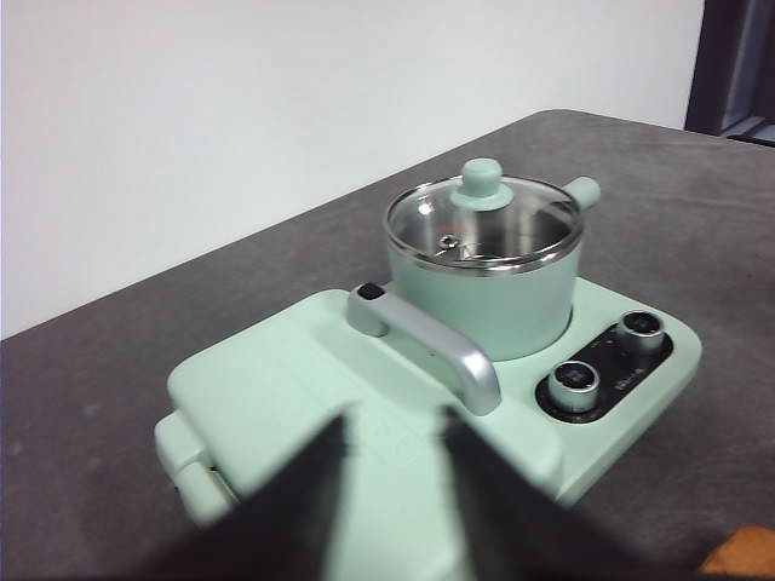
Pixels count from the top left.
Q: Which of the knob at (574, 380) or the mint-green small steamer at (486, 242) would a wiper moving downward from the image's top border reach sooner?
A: The mint-green small steamer.
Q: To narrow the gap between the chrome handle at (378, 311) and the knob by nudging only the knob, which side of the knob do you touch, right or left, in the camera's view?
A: Right.
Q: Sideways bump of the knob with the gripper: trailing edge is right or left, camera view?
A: Left.
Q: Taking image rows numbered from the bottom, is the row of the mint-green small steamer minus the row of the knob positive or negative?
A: Positive.
